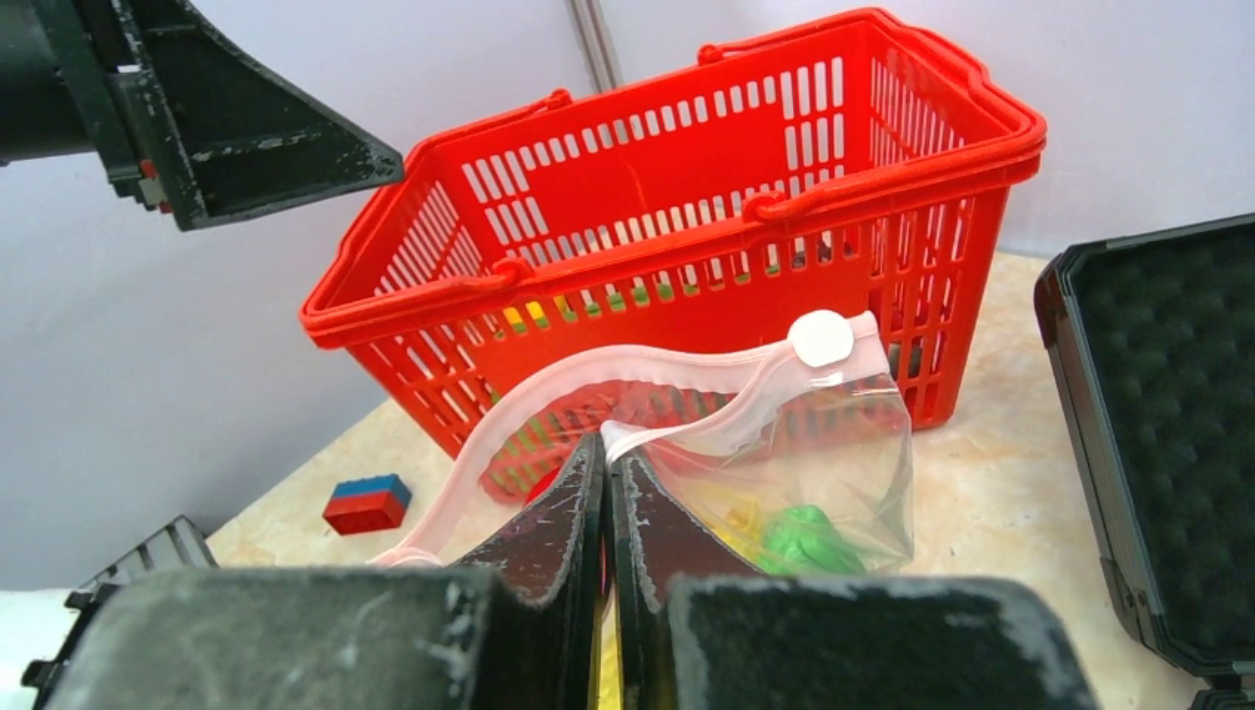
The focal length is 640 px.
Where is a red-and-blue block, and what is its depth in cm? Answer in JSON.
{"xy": [367, 503], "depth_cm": 57.1}
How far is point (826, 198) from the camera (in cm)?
33.5
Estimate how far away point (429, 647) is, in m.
0.031
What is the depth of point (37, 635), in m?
0.347
